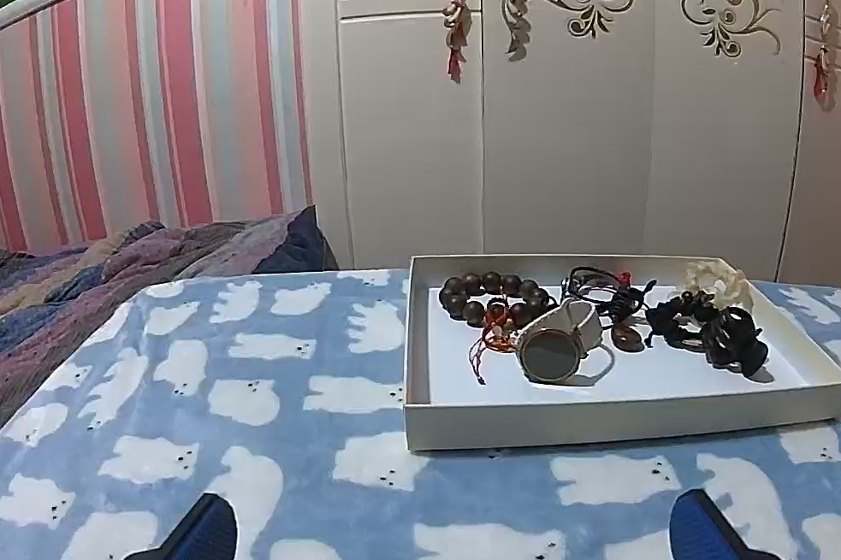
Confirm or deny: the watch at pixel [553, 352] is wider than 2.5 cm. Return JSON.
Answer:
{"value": true}
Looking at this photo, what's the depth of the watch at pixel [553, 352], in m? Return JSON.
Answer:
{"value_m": 0.365}
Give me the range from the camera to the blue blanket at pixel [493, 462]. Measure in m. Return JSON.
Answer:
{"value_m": 0.310}
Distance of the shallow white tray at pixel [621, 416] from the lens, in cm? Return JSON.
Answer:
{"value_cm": 30.8}
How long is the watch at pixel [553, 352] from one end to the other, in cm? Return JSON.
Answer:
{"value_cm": 6.7}
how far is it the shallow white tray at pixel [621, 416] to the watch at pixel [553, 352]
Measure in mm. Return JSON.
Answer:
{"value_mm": 76}
